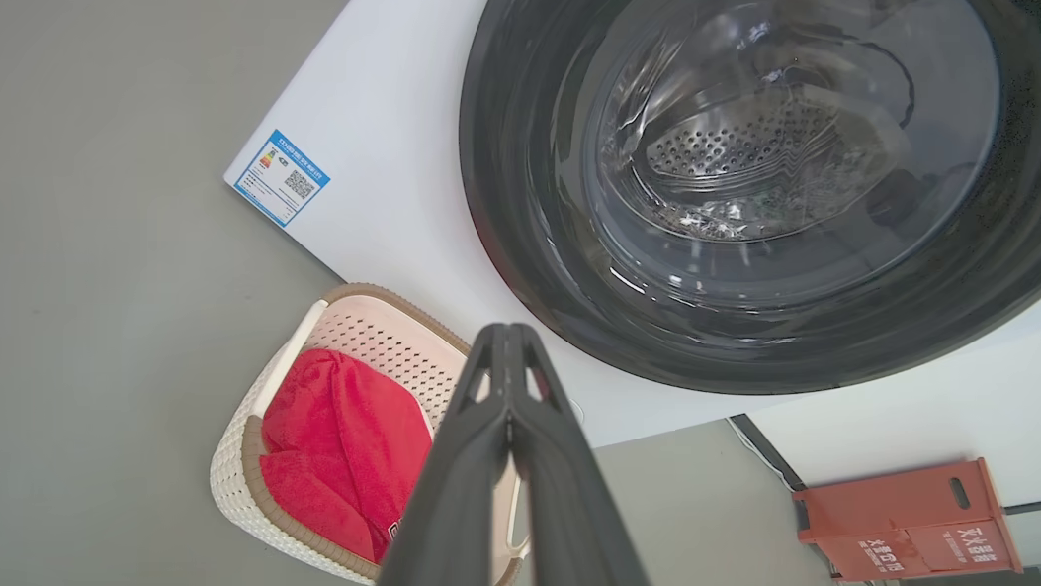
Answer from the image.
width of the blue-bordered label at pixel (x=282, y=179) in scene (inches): 2.8
